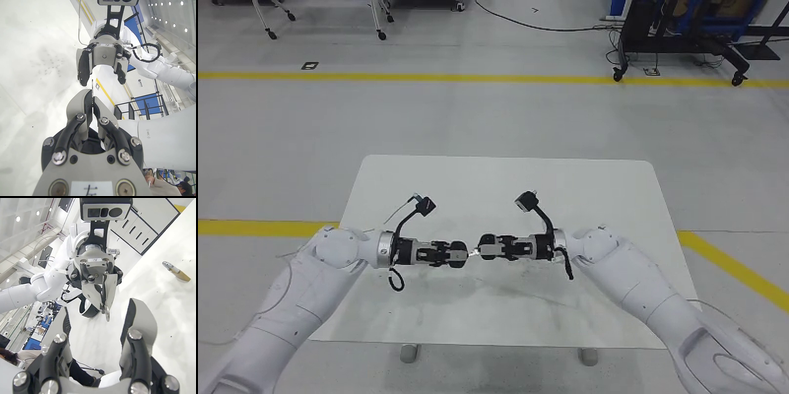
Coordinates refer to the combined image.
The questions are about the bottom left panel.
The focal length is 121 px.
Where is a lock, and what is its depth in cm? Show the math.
Pixel: (177, 271)
Endpoints: (163, 261), (188, 281)
Size in pixels = sqrt((188 - 163)^2 + (281 - 261)^2) = 32 px
Physical size: about 6.9 cm
Distance = focal length * physical size / size in pixels = 121 * 6.9 / 32 = 26.1 cm
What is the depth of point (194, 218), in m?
0.31
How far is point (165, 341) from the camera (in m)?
0.24
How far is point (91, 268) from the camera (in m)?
0.21
